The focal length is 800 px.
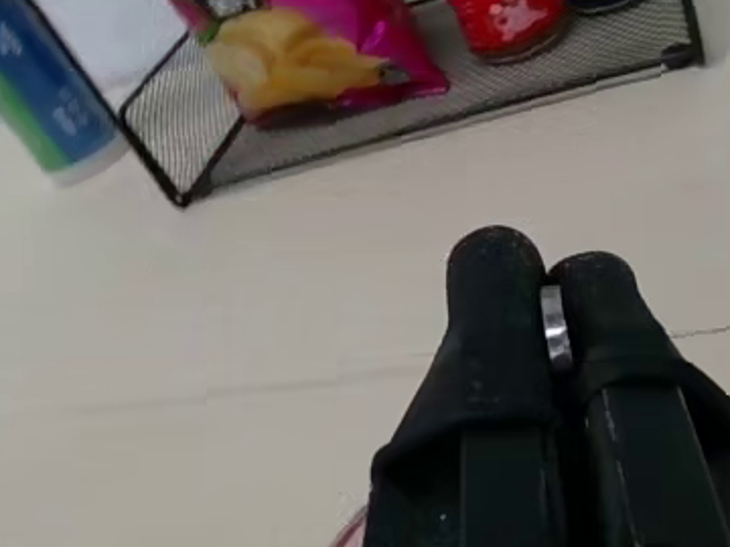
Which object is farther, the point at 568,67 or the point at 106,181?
the point at 106,181

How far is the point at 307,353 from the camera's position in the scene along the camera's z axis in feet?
1.059

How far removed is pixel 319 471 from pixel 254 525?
26 millimetres

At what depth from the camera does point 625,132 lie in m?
0.338

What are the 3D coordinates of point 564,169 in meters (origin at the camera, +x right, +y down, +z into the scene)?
(0.087, -0.045, 0.339)

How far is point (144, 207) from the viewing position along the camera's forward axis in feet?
1.651

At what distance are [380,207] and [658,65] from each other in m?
0.148

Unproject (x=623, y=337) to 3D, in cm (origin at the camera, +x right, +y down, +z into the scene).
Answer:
(2.4, 0.6, 7.3)

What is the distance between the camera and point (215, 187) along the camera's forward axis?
0.468 metres

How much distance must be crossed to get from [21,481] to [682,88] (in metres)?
0.327

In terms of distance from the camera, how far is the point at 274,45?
0.419 meters

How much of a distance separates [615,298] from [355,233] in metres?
0.292

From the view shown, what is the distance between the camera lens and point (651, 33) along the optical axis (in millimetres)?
386

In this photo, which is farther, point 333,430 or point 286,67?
point 286,67

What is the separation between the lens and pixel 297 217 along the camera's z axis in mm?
408

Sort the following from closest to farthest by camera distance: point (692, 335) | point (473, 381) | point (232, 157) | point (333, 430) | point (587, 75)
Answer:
point (473, 381) < point (692, 335) < point (333, 430) < point (587, 75) < point (232, 157)

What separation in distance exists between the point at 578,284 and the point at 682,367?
0.066ft

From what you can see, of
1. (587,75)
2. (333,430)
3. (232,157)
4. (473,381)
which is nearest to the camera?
(473,381)

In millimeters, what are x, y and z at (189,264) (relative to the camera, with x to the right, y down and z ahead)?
(-88, -5, 422)

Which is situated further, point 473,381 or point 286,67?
point 286,67

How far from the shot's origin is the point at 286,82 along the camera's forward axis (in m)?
0.440

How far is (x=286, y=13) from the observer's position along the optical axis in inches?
15.83
